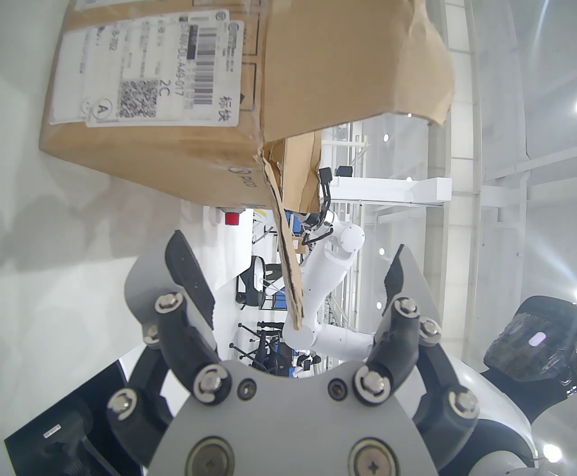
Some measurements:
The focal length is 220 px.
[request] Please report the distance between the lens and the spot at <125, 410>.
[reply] 6 cm
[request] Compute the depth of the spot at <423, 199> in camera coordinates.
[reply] 517 cm
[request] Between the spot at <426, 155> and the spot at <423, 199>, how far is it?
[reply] 112 cm
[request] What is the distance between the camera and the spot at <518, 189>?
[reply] 396 cm
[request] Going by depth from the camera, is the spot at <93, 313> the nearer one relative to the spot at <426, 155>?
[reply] Yes
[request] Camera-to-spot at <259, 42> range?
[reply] 11 cm
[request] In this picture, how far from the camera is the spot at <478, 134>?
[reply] 452 cm
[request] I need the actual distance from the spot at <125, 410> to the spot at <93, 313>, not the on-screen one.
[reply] 20 cm
